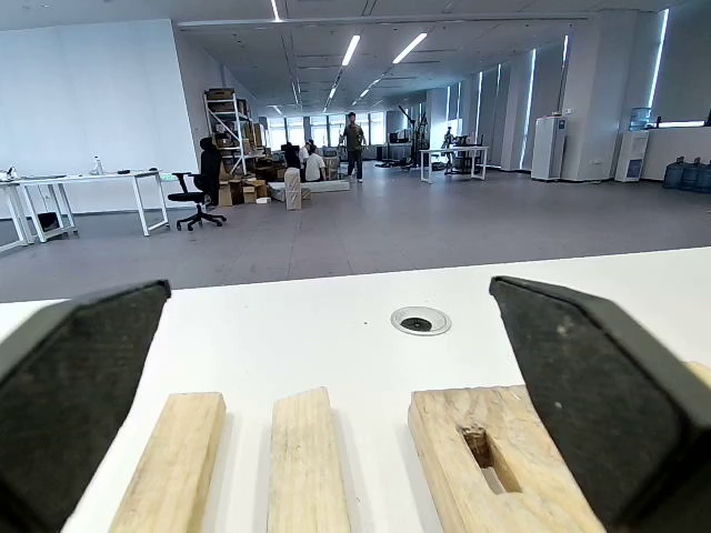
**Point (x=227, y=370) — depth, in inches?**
The depth is 11.8in.

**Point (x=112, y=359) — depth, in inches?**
The depth is 2.7in.

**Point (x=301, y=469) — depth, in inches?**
The depth is 7.0in.

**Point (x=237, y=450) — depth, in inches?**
The depth is 8.2in.

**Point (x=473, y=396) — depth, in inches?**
The depth is 8.4in.

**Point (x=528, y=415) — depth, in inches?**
The depth is 7.7in.

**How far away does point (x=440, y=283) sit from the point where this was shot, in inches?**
18.4in or so.

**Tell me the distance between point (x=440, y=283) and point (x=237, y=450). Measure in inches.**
Around 13.3in.

